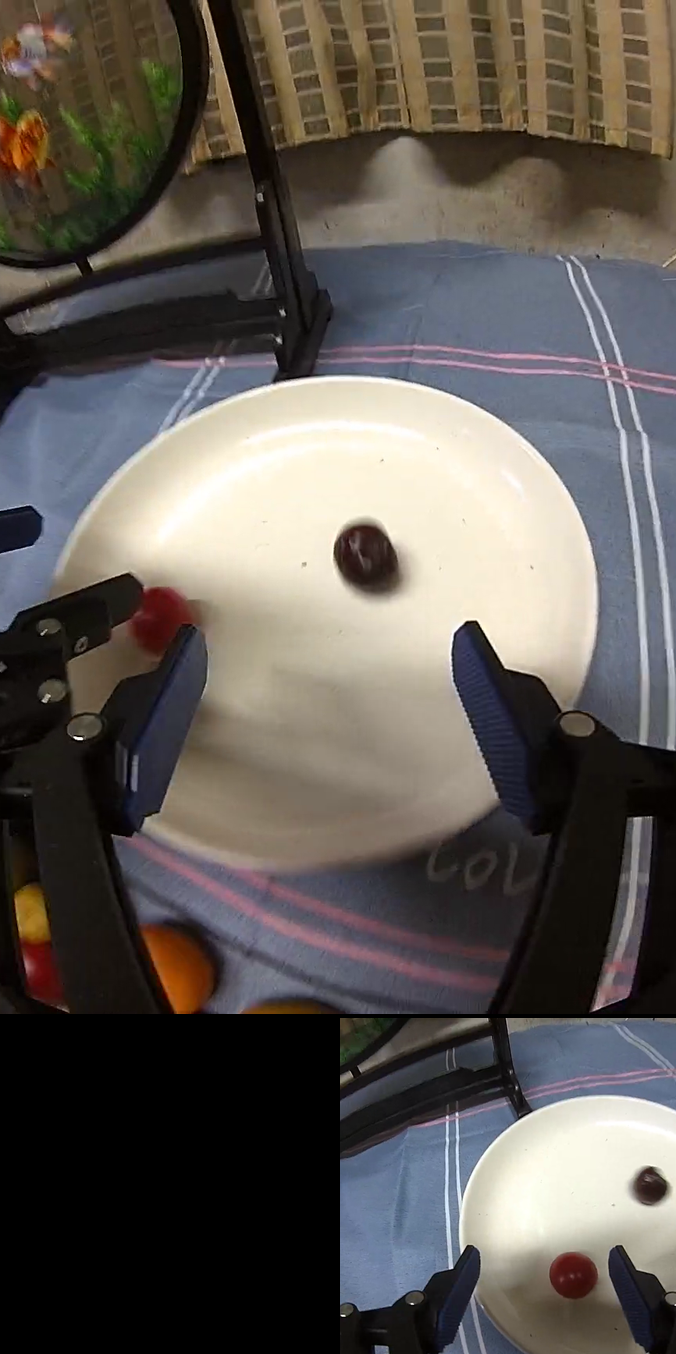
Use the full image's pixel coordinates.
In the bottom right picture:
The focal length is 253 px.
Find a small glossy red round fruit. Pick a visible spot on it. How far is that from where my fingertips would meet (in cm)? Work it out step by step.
Where the fingertips would meet: at (542, 1249), depth ≈ 13.1 cm
Small glossy red round fruit: at (573, 1280), depth ≈ 15.6 cm
Ahead = object depth − fingertip depth = 15.6 − 13.1 = 2.5 cm
Right of the fingertips ≈ 2.0 cm
Down from the fingertips ≈ 2.8 cm
Total distance = √(ahead² + right² + down²) = √(2.5² + 2.0² + 2.8²) = 4.3 cm
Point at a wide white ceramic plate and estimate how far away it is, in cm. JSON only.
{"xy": [543, 1153], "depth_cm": 23.7}
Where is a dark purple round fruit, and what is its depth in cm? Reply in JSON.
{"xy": [650, 1185], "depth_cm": 19.3}
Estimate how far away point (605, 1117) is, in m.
0.248
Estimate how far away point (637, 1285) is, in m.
0.082
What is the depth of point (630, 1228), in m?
0.196
